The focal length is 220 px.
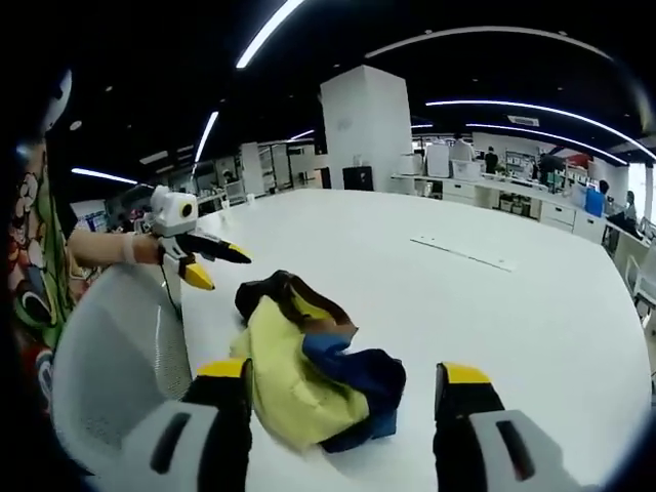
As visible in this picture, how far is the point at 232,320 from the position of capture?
12.75 inches

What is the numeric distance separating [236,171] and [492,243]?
6.644 metres

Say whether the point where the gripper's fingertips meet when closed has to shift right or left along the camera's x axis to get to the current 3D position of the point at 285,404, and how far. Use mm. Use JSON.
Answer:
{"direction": "left", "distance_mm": 60}

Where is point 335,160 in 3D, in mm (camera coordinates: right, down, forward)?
(-71, -1563, 3096)

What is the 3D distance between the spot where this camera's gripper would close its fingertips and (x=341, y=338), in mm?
56

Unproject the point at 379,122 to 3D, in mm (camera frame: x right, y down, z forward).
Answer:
(528, -1861, 2436)

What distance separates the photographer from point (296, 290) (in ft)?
0.839

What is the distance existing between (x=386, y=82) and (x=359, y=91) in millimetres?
508

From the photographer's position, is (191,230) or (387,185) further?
(387,185)

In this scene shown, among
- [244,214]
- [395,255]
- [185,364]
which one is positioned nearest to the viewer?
[185,364]

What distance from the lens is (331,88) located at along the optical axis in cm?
256.8

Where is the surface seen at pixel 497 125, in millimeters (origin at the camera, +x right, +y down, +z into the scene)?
(4183, -3620, 3751)

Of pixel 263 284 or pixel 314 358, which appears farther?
pixel 263 284

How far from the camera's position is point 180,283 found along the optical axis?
1.515 feet

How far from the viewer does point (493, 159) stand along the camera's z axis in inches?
158.26

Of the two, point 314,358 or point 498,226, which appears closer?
point 314,358

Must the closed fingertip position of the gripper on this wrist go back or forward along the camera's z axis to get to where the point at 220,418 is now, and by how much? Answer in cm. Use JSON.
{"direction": "back", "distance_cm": 7.5}

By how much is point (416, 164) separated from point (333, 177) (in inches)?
55.08

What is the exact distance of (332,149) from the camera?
306.0 cm

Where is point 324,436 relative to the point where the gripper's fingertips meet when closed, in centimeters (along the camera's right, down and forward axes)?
(-2.5, 9.1, 1.1)

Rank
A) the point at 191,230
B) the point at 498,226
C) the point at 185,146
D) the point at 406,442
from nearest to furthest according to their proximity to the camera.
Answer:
the point at 406,442
the point at 191,230
the point at 498,226
the point at 185,146

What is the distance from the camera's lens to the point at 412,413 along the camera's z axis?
167 mm

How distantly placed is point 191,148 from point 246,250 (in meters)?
6.417

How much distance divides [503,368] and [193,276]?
0.405 m

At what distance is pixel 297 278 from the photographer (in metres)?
0.261

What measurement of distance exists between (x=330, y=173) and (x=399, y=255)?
10.352 ft

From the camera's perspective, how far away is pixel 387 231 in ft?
2.118
